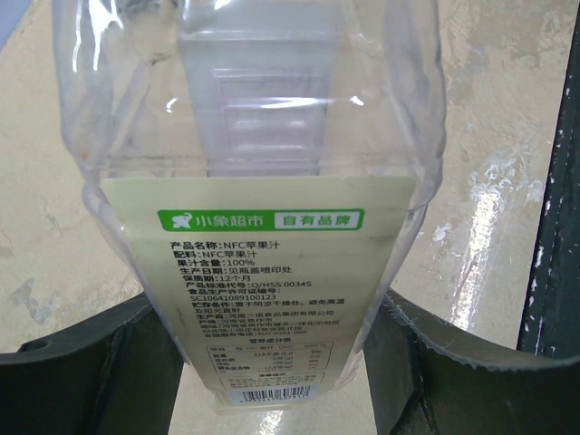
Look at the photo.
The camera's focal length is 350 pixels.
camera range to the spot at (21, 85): 46.9 cm
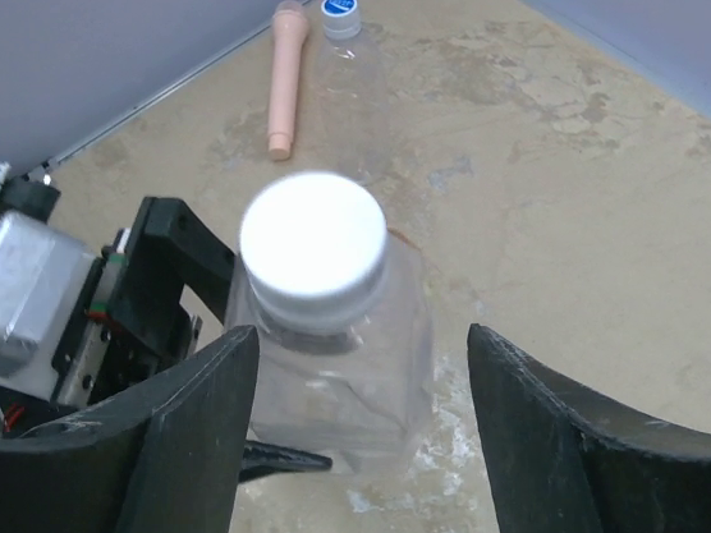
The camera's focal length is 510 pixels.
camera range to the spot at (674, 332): 46.4 cm
